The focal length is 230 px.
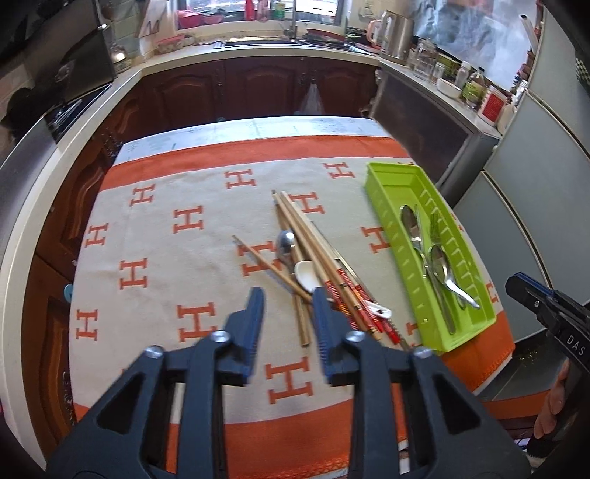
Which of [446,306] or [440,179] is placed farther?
[440,179]

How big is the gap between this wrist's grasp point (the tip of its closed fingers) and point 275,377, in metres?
0.134

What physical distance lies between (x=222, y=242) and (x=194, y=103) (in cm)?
82.5

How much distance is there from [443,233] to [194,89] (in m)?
0.978

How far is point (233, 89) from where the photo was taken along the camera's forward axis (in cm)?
80.6

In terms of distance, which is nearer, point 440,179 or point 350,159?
point 350,159

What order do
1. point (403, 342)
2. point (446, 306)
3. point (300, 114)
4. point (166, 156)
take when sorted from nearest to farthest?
1. point (403, 342)
2. point (446, 306)
3. point (166, 156)
4. point (300, 114)

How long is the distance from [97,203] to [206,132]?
0.909ft

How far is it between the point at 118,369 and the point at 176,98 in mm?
965

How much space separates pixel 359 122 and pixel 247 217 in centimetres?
41.8

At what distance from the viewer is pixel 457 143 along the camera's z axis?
57.4 cm

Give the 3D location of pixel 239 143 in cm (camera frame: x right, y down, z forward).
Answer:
(-9.6, -17.1, 41.3)

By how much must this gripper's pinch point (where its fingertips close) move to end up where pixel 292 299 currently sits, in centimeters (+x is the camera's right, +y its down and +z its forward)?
(0.4, 4.2, 12.0)

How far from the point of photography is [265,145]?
1.358 feet

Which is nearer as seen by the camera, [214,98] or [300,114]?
[214,98]

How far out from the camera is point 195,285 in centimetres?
24.8

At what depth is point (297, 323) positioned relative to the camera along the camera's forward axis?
0.766 ft

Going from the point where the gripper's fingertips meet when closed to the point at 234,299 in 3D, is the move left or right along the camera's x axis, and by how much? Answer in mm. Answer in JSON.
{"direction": "left", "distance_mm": 61}

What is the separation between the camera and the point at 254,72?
2.514 ft

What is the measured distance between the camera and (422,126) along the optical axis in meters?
0.716

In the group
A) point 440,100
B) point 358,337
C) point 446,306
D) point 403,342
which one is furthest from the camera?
point 440,100

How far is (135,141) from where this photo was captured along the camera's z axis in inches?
16.70

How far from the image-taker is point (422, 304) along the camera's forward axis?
0.227 metres

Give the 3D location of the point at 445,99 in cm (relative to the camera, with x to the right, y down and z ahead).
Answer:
(54.8, -46.3, 55.3)

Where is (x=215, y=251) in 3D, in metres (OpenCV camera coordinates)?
(-0.093, 0.026, 0.277)

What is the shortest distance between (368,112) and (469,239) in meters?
0.941

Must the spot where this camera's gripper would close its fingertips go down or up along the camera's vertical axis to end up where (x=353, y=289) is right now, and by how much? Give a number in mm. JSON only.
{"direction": "down", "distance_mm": 30}
